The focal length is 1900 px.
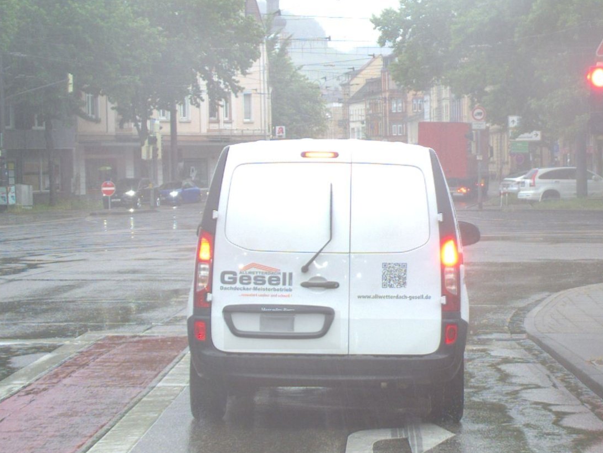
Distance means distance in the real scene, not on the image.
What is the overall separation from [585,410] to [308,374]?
5.46 ft

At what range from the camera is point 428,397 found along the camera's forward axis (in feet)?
38.1

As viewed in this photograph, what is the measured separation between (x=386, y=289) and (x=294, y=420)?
0.95m

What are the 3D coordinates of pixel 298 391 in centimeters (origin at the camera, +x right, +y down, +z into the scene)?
(-2, 98, 1137)

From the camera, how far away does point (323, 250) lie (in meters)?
11.4

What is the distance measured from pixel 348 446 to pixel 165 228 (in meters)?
1.74

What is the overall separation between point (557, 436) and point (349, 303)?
4.99 feet

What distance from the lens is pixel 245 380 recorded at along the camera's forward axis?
1142 cm

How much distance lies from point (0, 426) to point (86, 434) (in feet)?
2.65

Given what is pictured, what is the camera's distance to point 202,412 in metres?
11.5

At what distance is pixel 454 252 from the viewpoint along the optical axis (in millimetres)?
11400

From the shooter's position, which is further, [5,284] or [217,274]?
[5,284]

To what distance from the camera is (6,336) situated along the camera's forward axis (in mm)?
13269

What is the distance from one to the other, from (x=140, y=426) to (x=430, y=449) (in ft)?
6.32

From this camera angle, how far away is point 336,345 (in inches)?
449

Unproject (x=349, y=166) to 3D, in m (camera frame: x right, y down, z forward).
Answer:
(0.28, -0.36, 11.38)

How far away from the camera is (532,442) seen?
449 inches

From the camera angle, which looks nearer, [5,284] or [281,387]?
[281,387]

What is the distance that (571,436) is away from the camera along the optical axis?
11490mm

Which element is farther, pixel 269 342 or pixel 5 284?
pixel 5 284

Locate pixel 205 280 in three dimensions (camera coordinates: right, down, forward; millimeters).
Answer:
(-575, 324, 11413)
